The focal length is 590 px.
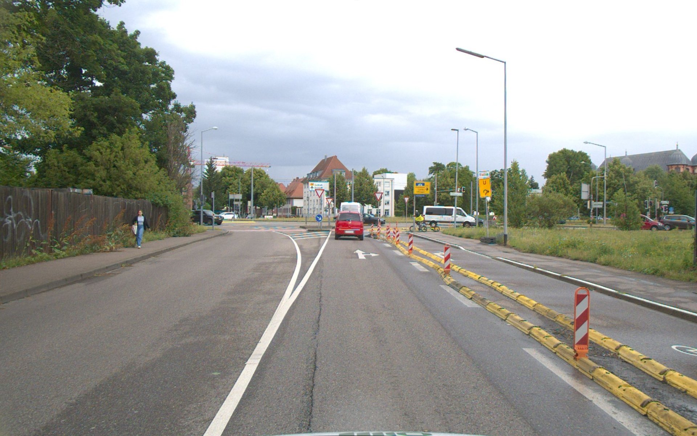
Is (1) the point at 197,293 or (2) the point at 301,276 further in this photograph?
(2) the point at 301,276

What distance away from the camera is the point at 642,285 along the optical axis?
1229 centimetres

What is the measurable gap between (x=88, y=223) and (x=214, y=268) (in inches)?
225

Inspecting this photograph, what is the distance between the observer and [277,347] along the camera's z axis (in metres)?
6.70

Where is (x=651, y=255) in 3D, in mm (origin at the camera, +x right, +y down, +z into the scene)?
(8806, 1173, 17358)

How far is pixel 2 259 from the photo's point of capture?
15.5 meters

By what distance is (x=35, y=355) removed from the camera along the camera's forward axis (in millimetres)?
6468

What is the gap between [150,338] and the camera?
7.23 meters

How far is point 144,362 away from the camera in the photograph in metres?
6.13

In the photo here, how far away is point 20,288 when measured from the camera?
11.5 m

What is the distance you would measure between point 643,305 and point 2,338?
999 centimetres

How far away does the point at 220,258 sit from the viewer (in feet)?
65.9

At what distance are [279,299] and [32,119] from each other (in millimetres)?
6069

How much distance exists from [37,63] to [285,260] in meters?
9.59

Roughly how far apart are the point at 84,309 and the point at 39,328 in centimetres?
160

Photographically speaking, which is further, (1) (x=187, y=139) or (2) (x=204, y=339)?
(1) (x=187, y=139)

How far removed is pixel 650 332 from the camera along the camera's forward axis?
790cm

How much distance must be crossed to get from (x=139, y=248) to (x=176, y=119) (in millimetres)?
26267

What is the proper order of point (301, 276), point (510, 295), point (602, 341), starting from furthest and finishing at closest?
1. point (301, 276)
2. point (510, 295)
3. point (602, 341)

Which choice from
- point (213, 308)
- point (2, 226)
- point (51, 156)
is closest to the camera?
point (213, 308)

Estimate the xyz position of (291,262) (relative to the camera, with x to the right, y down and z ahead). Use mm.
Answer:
(-1933, 1409, 18153)

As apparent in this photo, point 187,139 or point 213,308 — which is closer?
point 213,308

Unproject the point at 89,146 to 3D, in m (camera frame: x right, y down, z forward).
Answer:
(-19.01, -4.67, 42.13)
